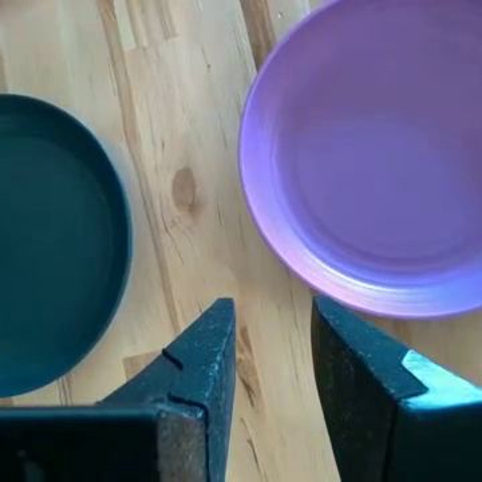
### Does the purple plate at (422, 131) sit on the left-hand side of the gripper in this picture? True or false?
false

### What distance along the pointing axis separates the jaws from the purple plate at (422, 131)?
18.0 cm

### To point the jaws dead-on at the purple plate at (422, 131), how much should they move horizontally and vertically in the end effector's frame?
right: 10.6 cm, up: 2.5 cm

